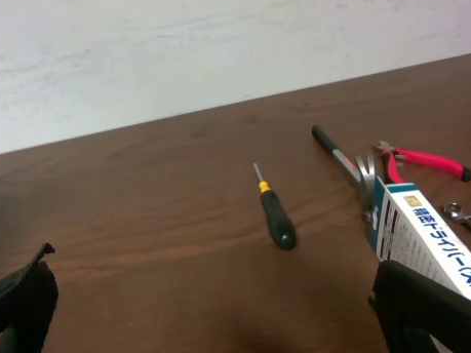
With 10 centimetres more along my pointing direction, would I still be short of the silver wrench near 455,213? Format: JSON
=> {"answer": true}
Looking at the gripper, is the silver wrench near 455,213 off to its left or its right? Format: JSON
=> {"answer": "right"}
